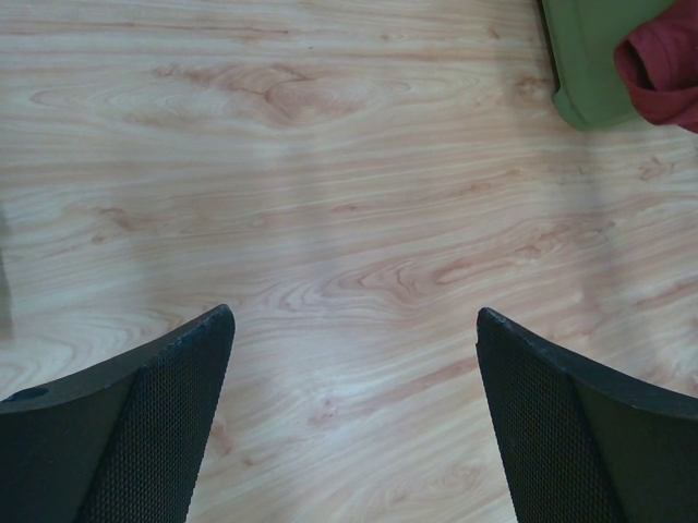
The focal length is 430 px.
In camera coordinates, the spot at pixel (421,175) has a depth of 42.6 cm.
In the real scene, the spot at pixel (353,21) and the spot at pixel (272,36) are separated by 8.8 cm, point to point.
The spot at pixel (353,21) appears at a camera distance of 40.8 cm.
